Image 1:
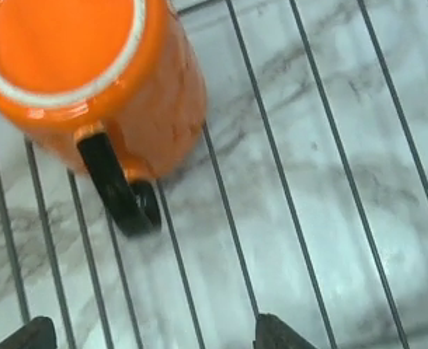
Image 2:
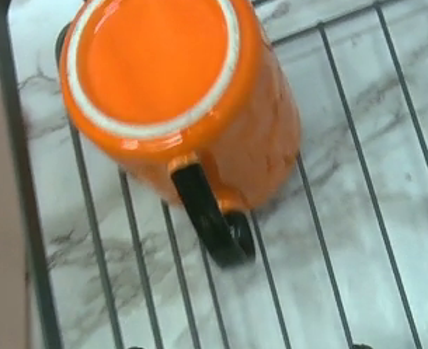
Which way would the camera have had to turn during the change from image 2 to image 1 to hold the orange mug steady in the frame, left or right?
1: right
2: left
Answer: 2
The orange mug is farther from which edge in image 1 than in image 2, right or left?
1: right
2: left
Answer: 1
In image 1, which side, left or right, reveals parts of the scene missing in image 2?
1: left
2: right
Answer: 2
